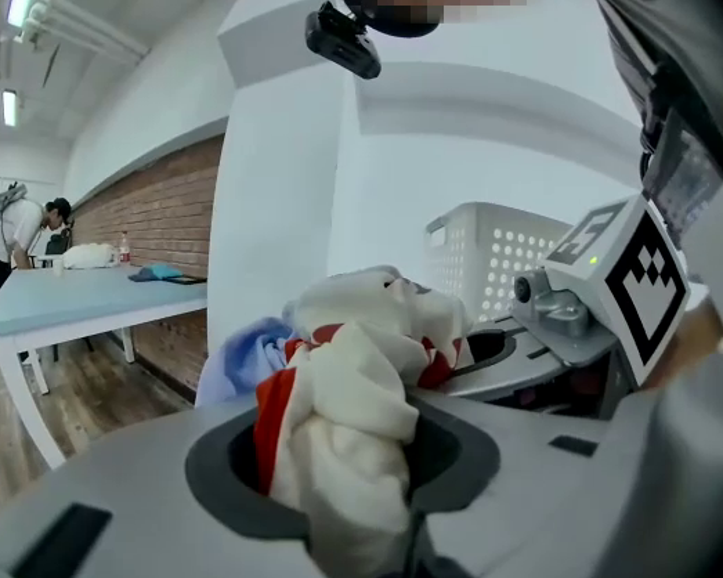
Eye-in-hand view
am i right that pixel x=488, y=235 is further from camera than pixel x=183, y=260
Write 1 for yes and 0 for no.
0
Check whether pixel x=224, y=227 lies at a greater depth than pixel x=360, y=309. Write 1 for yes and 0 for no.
1
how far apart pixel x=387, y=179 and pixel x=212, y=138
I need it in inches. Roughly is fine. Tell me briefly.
The distance from pixel x=387, y=179 to pixel x=212, y=138 is 32 inches.
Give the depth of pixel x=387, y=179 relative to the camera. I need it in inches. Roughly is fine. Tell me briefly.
Relative to the camera, pixel x=387, y=179 sits at a depth of 23 inches.
